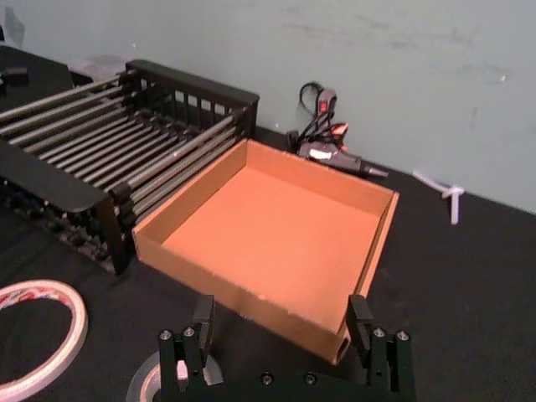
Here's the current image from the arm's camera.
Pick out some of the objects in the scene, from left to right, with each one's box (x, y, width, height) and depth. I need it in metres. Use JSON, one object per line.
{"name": "black metal roller rack", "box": [0, 60, 259, 214], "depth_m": 0.402}
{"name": "white plastic piece", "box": [0, 280, 88, 122], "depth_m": 0.212}
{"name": "roll of tape", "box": [126, 352, 97, 50], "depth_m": 0.212}
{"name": "cardboard box", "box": [134, 140, 264, 223], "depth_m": 0.348}
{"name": "glue gun", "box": [287, 82, 102, 96], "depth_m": 0.445}
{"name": "white plastic piece", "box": [412, 171, 53, 54], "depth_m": 0.414}

